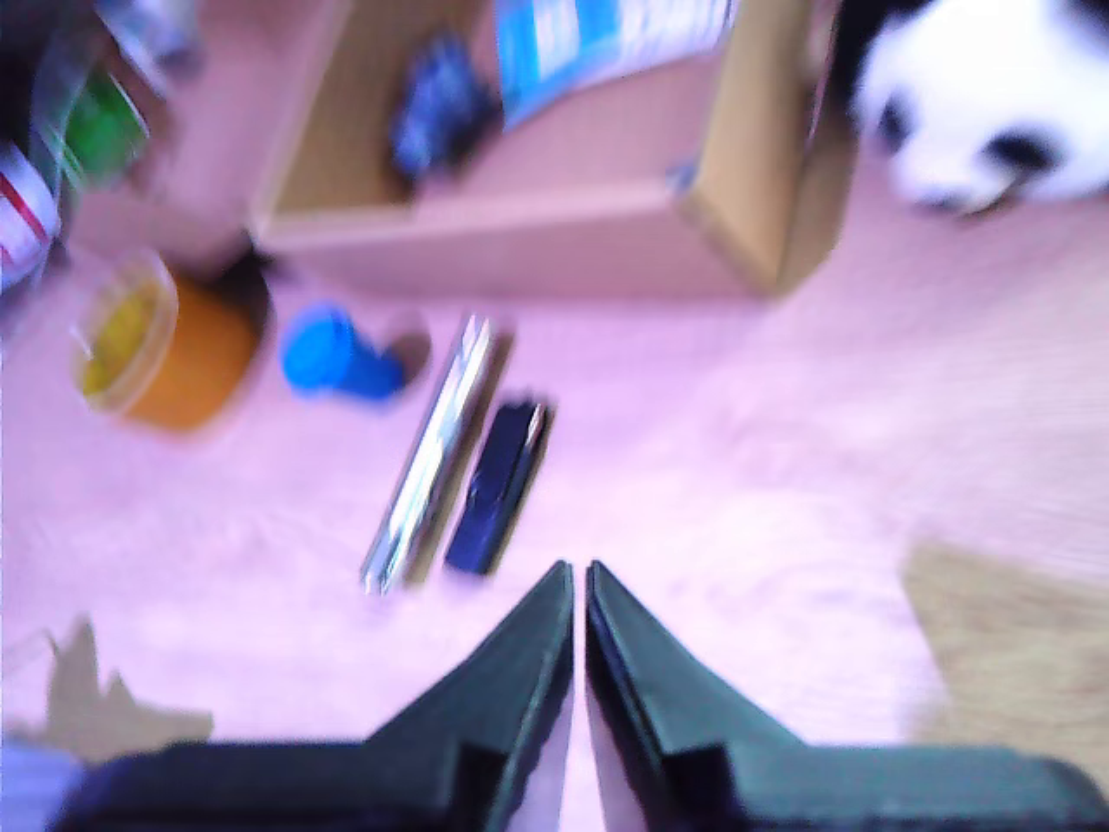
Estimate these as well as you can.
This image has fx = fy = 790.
Which way, rightward or leftward in the camera's view, must the panda be slid to knock into the USB drive? Answer: leftward
If a tracker's offset is estimated x minus true x (rightward positive), and it put the estimate on the USB drive when the truth was the panda, is the offset positive or negative? Answer: negative
